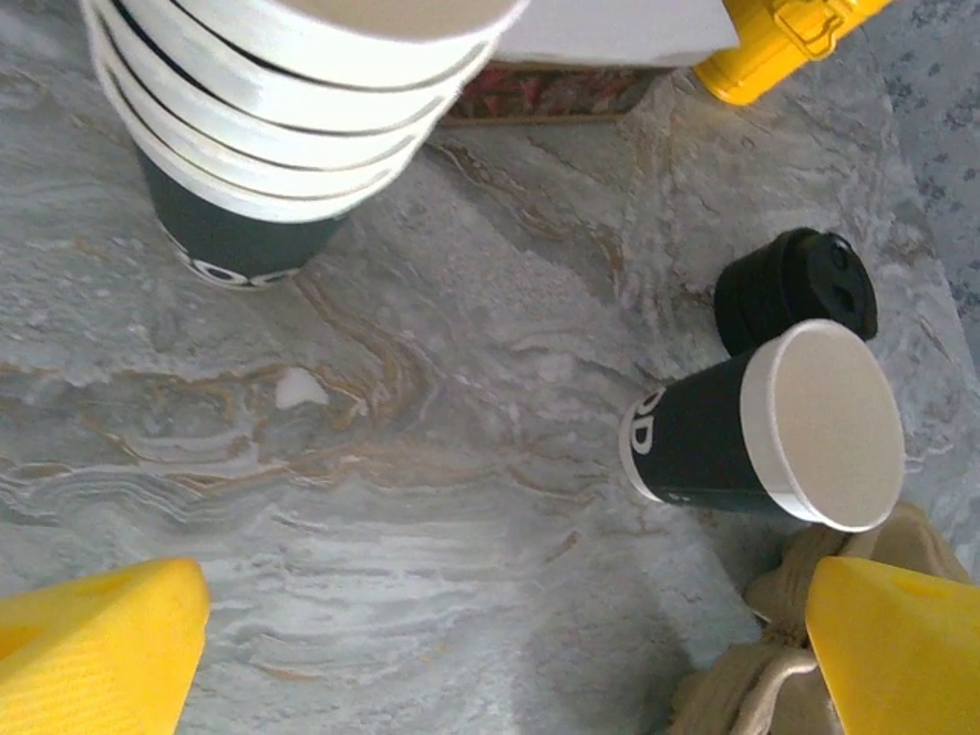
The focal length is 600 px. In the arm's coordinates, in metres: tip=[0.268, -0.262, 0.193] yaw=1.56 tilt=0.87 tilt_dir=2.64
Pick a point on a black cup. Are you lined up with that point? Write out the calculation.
Black cup: at (236, 251)
Where the gripper would land, going straight down: (294, 568)
Gap right in the picture ≈ -0.040 m
Gap up in the picture ≈ 0.103 m
Picture right, in the arm's axes = (cos(yaw), sin(yaw)) = (cos(1.56), sin(1.56)) = (0.011, 1.000)
Picture up, in the arm's axes = (-sin(yaw), cos(yaw)) = (-1.000, 0.011)
Move = gap right × picture right + gap up × picture up = -0.040 × (0.011, 1.000) + 0.103 × (-1.000, 0.011) = (-0.103, -0.039) m
Target = tip + move = (0.268, -0.262) + (-0.103, -0.039) = (0.165, -0.301) m
Distance to move = √((-0.103)² + (-0.039)²) = 0.110 m
Lined up (within 0.02 m)? 0.110 ≥ 0.02, so no
